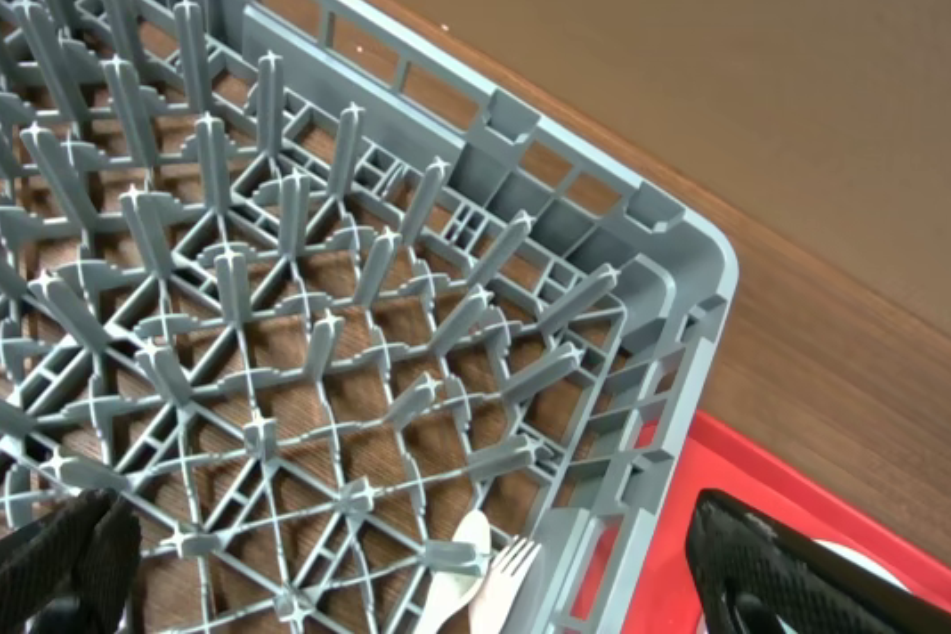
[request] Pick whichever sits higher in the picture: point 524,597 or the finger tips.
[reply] In the picture, the finger tips appear higher than point 524,597.
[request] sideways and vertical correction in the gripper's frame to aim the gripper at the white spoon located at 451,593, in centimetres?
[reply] It's 2.2 cm right and 18.4 cm down.
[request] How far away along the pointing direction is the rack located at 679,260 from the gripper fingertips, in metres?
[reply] Still 0.250 m.
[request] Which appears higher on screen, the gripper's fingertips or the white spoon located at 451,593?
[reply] In the camera image, the gripper's fingertips appear higher than the white spoon located at 451,593.
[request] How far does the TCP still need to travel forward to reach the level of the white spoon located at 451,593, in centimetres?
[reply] Approx. 13.3 cm.
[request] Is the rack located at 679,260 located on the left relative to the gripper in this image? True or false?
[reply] false
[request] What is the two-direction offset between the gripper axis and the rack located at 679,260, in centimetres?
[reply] Go 15.9 cm right and 4.7 cm down.
